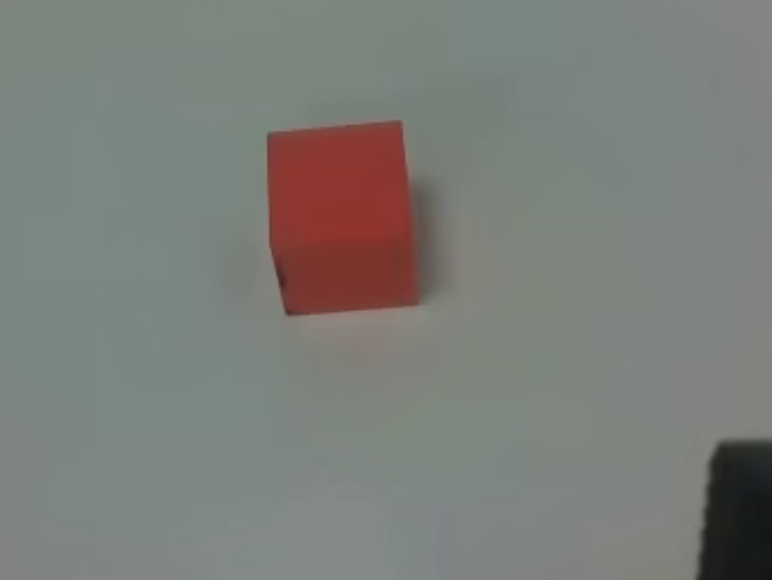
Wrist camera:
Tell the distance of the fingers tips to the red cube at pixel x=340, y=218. 9.8 inches
